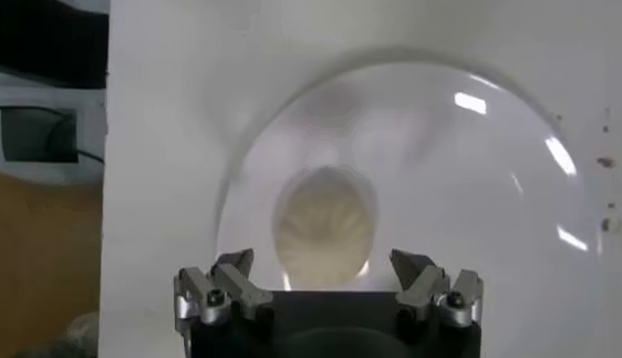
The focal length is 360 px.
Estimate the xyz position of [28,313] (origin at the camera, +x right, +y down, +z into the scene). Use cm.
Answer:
(-80.5, 38.1, 102.0)

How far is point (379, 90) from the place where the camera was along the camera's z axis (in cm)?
29.7

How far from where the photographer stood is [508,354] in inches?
12.27

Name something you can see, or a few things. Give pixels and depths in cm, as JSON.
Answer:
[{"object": "baozi", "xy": [327, 225], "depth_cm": 30.3}]

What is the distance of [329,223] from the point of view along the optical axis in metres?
0.30

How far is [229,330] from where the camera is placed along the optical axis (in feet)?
0.44

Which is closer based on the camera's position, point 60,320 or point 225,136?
point 225,136

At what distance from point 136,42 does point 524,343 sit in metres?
0.42

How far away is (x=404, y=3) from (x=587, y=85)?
0.582 ft

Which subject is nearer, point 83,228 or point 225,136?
point 225,136

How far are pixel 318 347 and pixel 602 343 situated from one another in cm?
33.1

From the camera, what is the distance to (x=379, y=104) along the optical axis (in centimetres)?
30.0

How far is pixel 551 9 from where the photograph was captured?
0.32m

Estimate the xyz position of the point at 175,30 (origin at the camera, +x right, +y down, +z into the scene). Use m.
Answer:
(-0.116, -0.126, 0.303)

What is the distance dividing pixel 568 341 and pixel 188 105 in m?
0.38

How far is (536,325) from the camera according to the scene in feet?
1.03

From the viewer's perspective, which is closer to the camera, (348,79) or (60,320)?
(348,79)

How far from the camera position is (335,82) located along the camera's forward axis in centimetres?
29.1
